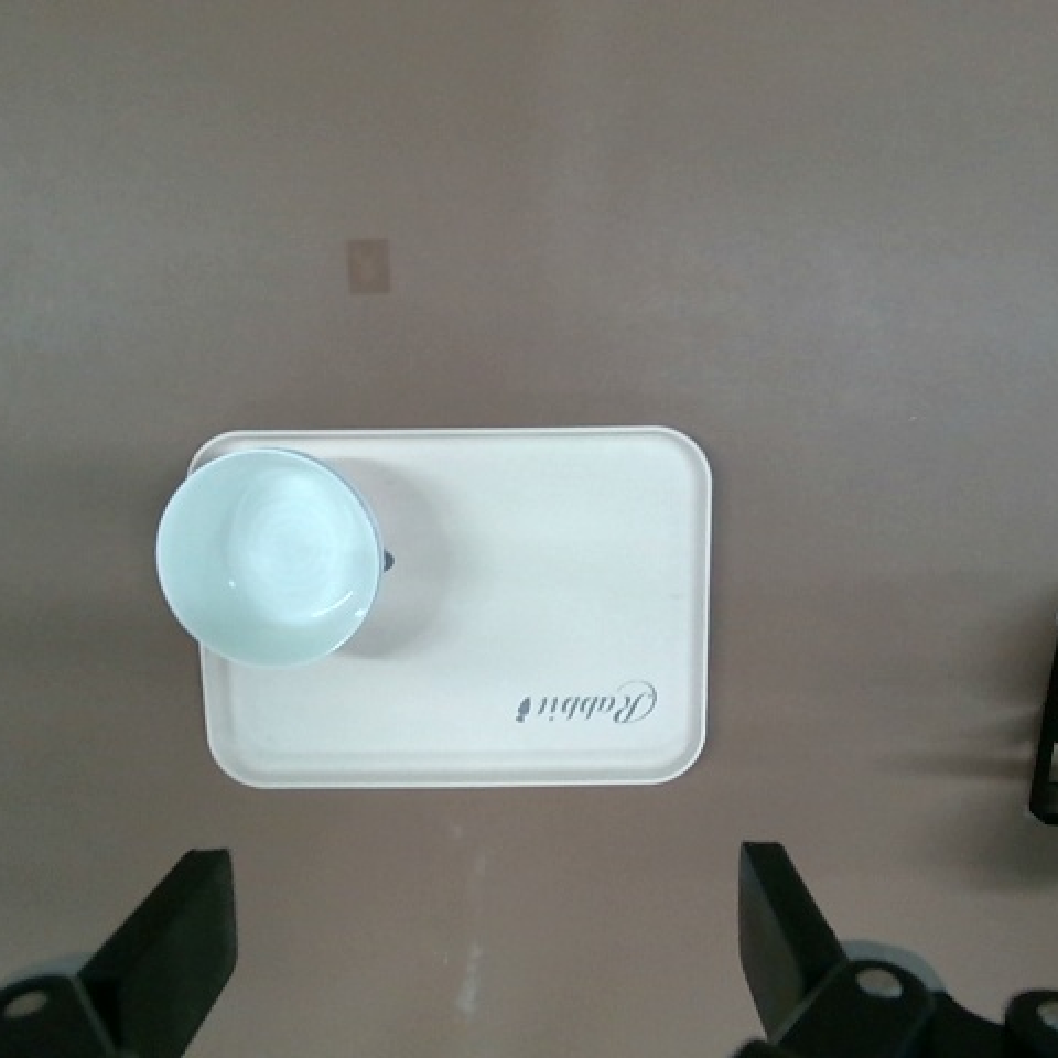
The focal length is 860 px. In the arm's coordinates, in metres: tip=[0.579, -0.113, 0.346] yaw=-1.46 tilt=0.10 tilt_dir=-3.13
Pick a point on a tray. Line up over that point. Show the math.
Tray: at (494, 662)
Going straight down, the gripper lands at: (533, 531)
Gap right in the picture ≈ -0.025 m
Gap up in the picture ≈ -0.081 m
Picture right, in the arm's axes = (cos(yaw), sin(yaw)) = (cos(-1.46), sin(-1.46)) = (0.111, -0.994)
Picture up, in the arm's axes = (-sin(yaw), cos(yaw)) = (0.994, 0.111)
Move = gap right × picture right + gap up × picture up = -0.025 × (0.111, -0.994) + (-0.081) × (0.994, 0.111) = (-0.083, 0.016) m
Target = tip + move = (0.579, -0.113) + (-0.083, 0.016) = (0.496, -0.097) m
Distance to move = √((-0.083)² + 0.016²) = 0.085 m
Lined up before moving (within 0.02 m)? 0.085 ≥ 0.02, so no
